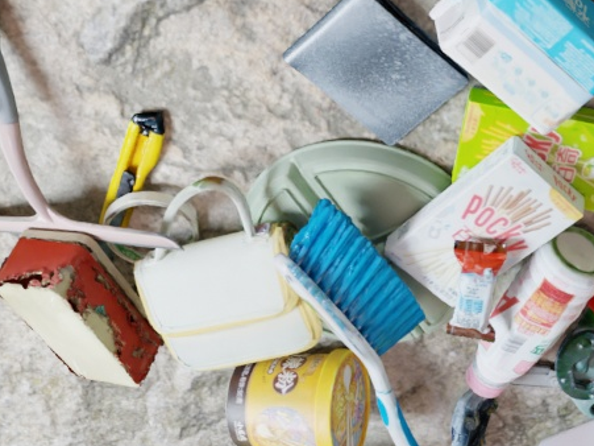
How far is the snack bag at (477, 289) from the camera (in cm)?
103.4
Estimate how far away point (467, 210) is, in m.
1.005
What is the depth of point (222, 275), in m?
1.047
